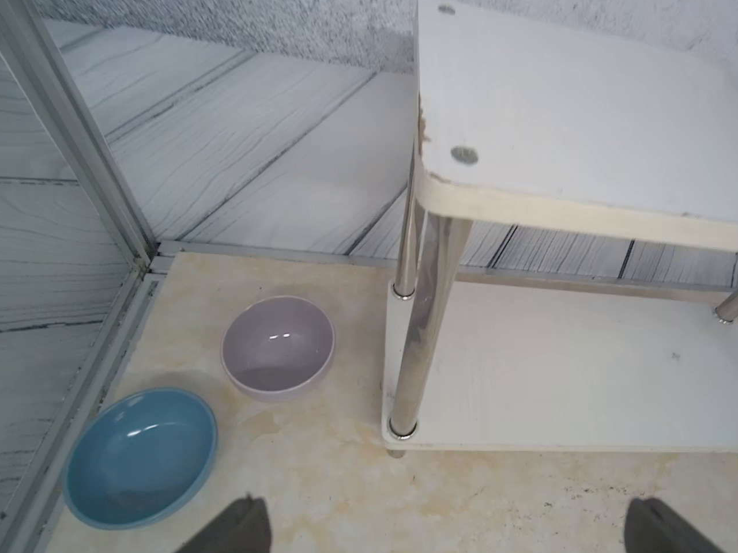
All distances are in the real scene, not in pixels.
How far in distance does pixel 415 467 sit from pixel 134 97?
0.472 metres

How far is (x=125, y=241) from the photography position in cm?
57.7

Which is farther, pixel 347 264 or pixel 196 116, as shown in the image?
pixel 347 264

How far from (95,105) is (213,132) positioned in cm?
11.0

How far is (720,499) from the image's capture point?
38.3 cm

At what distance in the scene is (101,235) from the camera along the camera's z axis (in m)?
0.548

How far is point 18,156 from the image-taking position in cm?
43.4

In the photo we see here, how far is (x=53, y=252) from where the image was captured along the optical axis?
483mm

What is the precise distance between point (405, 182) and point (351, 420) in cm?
28.6

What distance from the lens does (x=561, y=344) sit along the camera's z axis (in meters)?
0.431

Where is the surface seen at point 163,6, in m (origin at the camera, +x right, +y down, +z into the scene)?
(-0.178, -0.226, 0.395)

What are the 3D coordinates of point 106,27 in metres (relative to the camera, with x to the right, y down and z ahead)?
(-0.233, -0.213, 0.412)

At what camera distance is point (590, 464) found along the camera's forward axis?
409mm

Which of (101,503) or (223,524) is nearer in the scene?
(223,524)

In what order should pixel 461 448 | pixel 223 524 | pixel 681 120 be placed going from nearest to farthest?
pixel 223 524
pixel 681 120
pixel 461 448

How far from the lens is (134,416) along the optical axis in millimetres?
418

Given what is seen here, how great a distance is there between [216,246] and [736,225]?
58.6 cm

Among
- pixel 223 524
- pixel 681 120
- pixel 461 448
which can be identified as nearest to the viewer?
pixel 223 524

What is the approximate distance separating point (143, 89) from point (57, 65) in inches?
2.61

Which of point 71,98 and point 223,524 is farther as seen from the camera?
point 71,98

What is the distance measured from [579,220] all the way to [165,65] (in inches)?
17.19

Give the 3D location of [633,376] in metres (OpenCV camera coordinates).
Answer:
(0.312, 0.110, 0.407)

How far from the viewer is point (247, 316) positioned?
0.452 m
